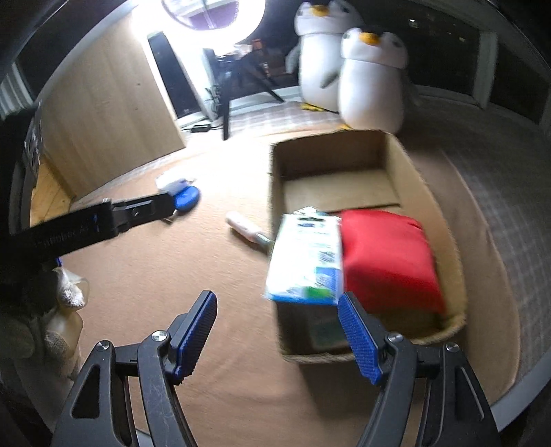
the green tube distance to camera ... no green tube in view
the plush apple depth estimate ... not in frame
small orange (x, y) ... not visible
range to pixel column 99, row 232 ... 8 cm
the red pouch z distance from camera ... 16 cm
